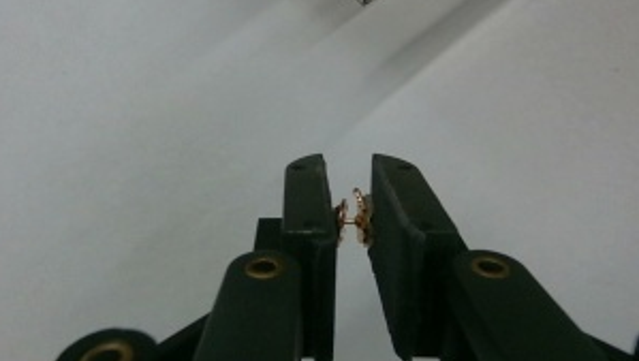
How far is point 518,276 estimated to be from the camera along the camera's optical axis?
7.0cm

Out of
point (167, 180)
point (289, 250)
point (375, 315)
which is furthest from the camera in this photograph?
point (167, 180)

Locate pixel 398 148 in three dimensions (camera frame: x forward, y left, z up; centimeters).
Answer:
(17.8, -3.0, 1.2)

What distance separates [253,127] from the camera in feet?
0.603

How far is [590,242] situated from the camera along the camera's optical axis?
0.162 meters

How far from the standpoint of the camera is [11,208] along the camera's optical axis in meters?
0.176

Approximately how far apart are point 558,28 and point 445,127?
0.227ft

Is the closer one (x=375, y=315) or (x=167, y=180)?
(x=375, y=315)

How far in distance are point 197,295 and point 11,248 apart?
0.245 feet

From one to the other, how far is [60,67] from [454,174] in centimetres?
17.2

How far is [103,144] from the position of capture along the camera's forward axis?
7.26 inches

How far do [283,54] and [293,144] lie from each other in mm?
43

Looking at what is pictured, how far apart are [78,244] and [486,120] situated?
0.529ft

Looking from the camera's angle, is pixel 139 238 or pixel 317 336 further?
pixel 139 238

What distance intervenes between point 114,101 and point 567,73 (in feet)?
0.611

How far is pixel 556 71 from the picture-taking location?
187mm

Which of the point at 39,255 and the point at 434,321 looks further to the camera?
the point at 39,255

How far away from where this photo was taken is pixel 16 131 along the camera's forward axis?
0.617ft

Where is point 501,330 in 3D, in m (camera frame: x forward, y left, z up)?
(0.059, -0.023, -0.019)

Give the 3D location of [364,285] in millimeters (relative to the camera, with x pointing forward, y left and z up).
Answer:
(160, -15, -36)

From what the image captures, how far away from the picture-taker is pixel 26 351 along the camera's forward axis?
0.157m

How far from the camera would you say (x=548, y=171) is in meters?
0.172

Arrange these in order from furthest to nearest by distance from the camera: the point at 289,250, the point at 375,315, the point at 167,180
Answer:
the point at 167,180 > the point at 375,315 > the point at 289,250
